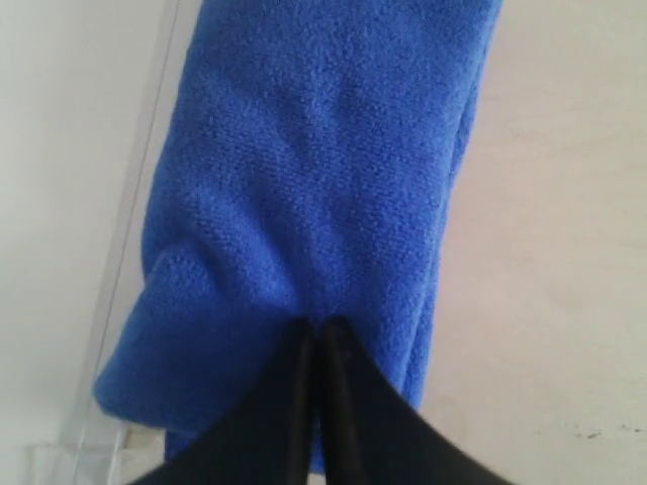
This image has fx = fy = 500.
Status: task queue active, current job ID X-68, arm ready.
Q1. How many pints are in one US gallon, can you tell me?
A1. 8 pints

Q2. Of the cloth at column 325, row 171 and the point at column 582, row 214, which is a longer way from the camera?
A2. The point at column 582, row 214.

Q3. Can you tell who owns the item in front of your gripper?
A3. No, I can't tell who owns it from a photo.

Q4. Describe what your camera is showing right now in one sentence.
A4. A folded blue cloth lies on a pale surface beside a clear plastic edge, with my dark gripper fingers reaching in from the bottom.

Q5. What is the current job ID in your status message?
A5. X-68

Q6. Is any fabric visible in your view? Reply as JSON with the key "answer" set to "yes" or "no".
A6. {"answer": "yes"}

